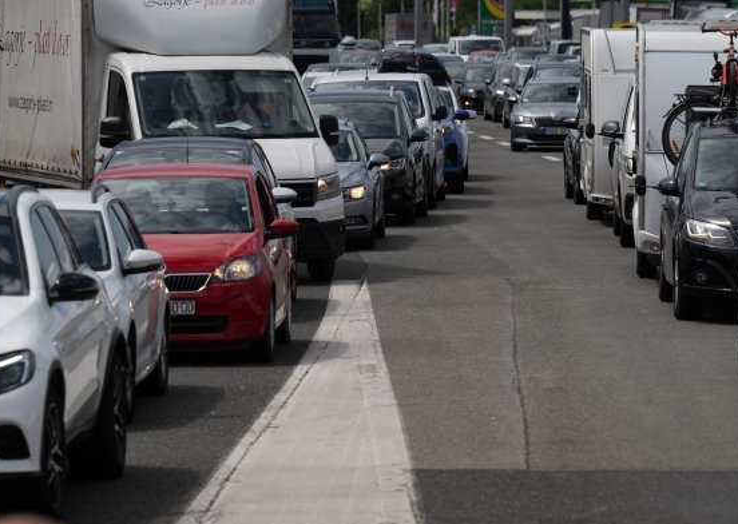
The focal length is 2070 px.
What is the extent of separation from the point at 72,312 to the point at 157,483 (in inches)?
41.1

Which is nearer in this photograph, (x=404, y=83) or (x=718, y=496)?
(x=718, y=496)

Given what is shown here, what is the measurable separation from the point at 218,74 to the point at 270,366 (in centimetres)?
812

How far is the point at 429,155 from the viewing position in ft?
106

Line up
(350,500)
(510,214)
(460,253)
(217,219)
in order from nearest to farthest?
(350,500)
(217,219)
(460,253)
(510,214)

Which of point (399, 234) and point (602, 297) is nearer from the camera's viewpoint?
point (602, 297)

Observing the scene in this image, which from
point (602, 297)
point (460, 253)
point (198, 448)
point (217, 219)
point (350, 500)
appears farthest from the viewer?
point (460, 253)

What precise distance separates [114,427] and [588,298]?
1036cm

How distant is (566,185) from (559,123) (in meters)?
15.1

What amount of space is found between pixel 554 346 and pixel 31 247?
7.36 meters

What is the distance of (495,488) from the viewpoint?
33.3 ft

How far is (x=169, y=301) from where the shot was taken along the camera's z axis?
1492cm

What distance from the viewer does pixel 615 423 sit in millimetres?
12423

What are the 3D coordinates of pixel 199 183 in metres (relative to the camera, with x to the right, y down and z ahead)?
(-1.37, -0.63, 16.78)

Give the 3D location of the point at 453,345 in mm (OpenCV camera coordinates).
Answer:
(679, 668, 16567)

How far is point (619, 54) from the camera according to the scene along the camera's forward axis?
98.3 feet

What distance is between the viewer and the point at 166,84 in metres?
22.6

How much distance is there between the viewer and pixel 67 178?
2369 centimetres

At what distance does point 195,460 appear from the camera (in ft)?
36.3

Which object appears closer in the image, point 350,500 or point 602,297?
point 350,500

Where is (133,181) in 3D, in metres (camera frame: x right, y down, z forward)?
(-1.93, -0.66, 16.94)

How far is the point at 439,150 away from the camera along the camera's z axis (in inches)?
1336

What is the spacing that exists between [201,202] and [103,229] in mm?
3587
